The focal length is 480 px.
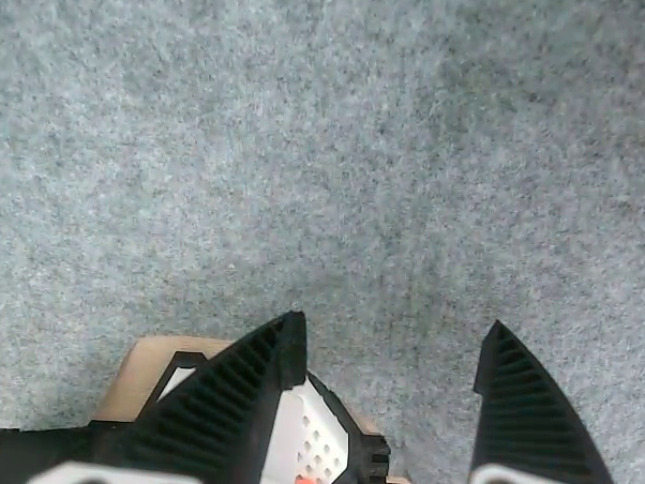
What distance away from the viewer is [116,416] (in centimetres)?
26.6

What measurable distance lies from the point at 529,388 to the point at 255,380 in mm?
57

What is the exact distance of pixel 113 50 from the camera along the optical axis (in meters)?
0.18

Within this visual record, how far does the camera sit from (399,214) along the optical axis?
0.20 meters

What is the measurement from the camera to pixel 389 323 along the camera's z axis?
0.22m

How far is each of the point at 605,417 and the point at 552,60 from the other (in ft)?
0.56

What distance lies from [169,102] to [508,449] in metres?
0.17

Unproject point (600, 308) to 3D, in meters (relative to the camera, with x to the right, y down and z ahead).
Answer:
(0.122, 0.029, 0.208)

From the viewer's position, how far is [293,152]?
0.19 meters

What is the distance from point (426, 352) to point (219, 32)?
161 mm

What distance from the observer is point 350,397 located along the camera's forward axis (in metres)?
0.25

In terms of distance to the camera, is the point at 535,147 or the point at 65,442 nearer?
the point at 535,147

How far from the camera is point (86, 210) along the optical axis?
21.0 centimetres

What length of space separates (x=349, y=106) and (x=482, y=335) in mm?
117

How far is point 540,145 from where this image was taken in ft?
0.60

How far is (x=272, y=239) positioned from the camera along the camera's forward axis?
0.686 ft

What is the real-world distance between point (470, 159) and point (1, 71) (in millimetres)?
183

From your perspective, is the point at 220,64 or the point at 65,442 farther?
the point at 65,442

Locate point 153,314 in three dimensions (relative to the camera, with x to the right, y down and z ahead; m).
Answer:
(-0.080, 0.034, 0.231)

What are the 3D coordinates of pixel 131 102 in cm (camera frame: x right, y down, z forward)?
(-7.3, -5.4, 18.9)
